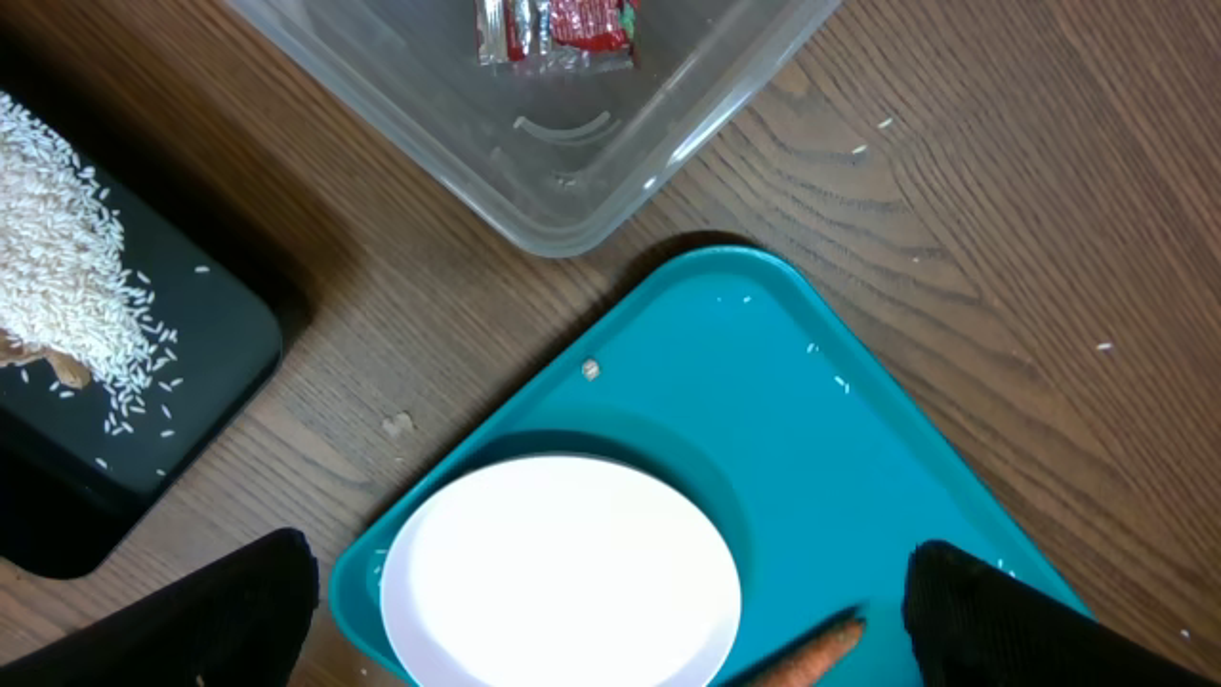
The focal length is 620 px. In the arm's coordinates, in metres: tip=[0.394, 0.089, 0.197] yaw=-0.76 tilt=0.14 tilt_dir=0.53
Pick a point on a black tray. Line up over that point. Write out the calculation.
Black tray: at (73, 502)
Where the gripper would land: (592, 280)
Offset right in the image ~ -0.262 m
Offset up in the image ~ -0.114 m
Image right, in the arm's axes = (cos(yaw), sin(yaw)) = (cos(-0.76), sin(-0.76)) = (0.725, -0.689)
Image up, in the arm's axes = (-sin(yaw), cos(yaw)) = (0.689, 0.725)
Move = offset right * image right + offset up * image up = -0.262 * (0.725, -0.689) + (-0.114) * (0.689, 0.725) = (-0.268, 0.098) m
Goal = tip + move = (0.394, 0.089) + (-0.268, 0.098) = (0.126, 0.187) m
Length of the move = sqrt((-0.268)**2 + 0.098**2) = 0.285 m
Already lined up (within 0.02 m)? 0.285 >= 0.02, so no
